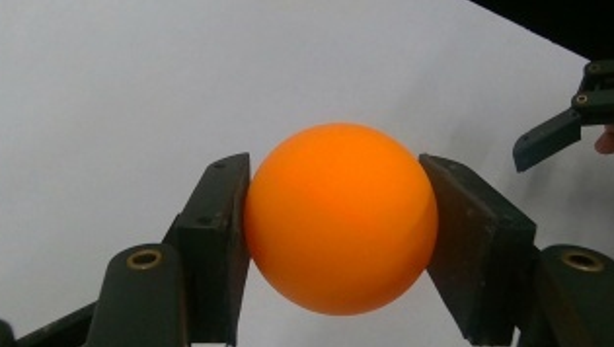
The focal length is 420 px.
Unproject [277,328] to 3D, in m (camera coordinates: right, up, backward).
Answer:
(-0.014, -0.075, -0.203)

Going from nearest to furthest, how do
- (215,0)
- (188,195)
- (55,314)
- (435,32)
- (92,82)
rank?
(55,314) → (188,195) → (92,82) → (215,0) → (435,32)

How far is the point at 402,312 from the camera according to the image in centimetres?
22.2

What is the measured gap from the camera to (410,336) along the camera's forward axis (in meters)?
0.216

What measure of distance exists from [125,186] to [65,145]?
44 millimetres

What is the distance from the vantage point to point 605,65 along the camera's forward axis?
248 millimetres

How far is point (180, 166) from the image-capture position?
24.2 cm

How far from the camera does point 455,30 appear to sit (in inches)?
14.80

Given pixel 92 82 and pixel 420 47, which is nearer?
pixel 92 82

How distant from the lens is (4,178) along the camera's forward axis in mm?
215

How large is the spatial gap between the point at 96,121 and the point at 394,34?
0.241 m

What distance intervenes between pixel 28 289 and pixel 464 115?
29.3 centimetres

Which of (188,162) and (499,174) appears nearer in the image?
(188,162)

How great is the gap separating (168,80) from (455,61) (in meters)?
0.227

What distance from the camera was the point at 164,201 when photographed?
0.228m

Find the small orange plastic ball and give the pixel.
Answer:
[340,215]

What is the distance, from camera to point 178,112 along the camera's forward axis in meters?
0.264

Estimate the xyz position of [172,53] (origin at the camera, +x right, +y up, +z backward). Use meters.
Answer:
(-0.093, 0.083, -0.291)
